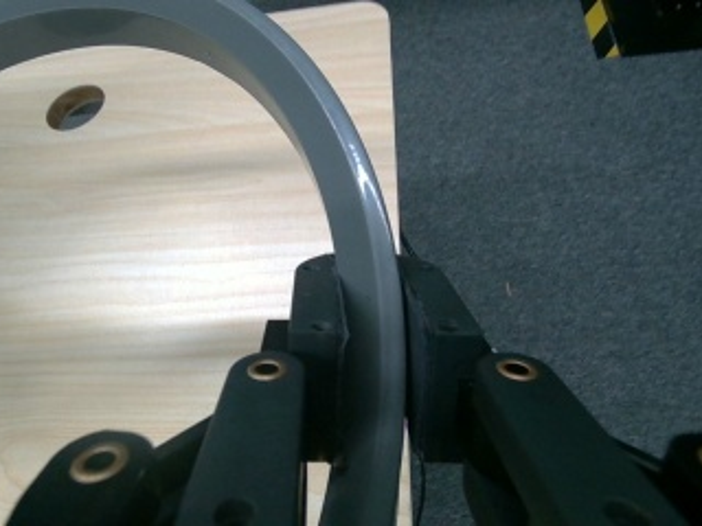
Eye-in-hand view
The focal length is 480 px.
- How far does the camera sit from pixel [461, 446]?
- around 3.1 in
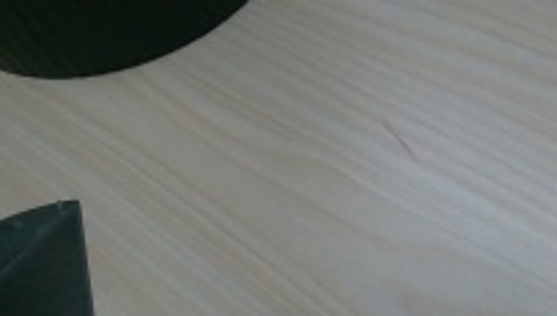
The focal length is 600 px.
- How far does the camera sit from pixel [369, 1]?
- around 11.1 in
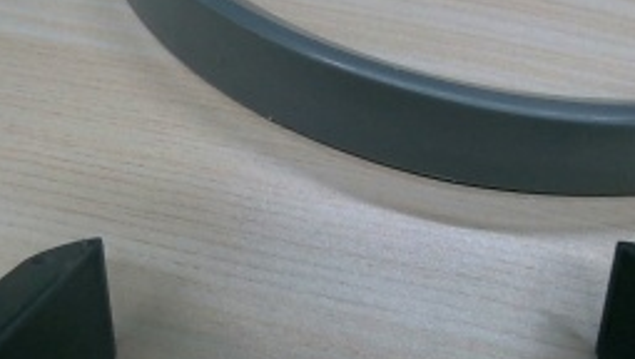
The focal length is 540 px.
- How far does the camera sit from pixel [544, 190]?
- around 4.5 in
